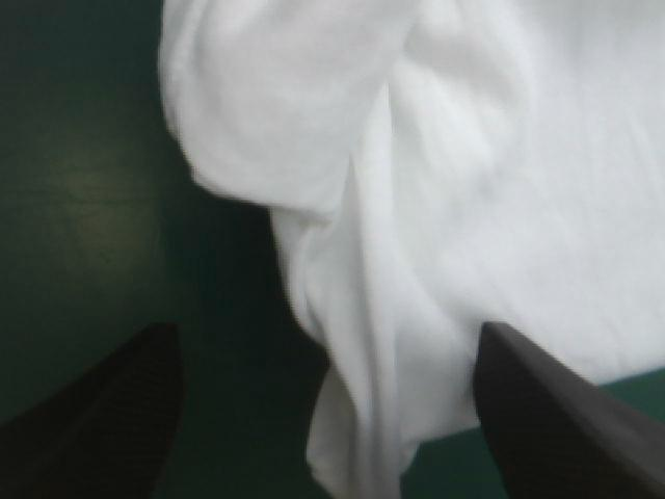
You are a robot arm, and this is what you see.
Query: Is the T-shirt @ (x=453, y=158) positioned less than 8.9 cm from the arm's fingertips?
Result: Yes
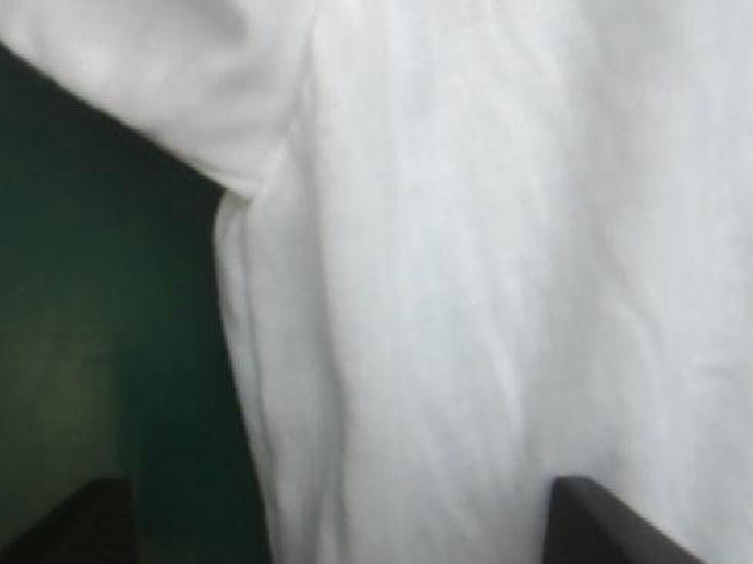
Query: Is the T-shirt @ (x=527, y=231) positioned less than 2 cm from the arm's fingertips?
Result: No
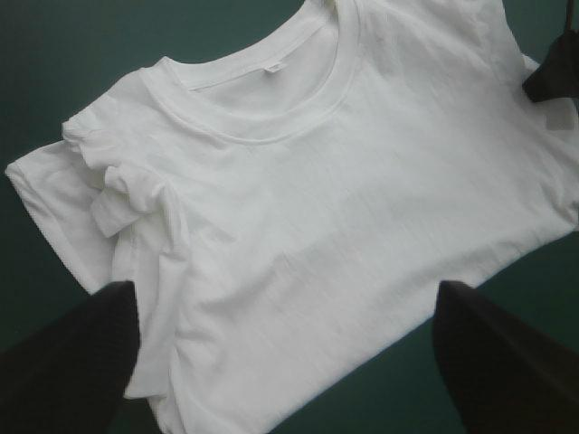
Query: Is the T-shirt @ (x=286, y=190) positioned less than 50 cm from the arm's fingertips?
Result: Yes
